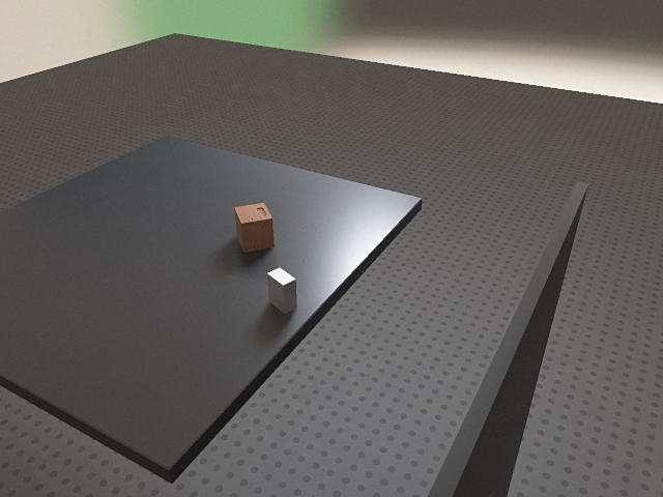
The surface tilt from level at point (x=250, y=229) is 90 deg.
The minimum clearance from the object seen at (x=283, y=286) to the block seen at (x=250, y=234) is 6.0 inches.
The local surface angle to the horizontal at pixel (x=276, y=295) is 90 deg.
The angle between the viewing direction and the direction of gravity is 57 deg.
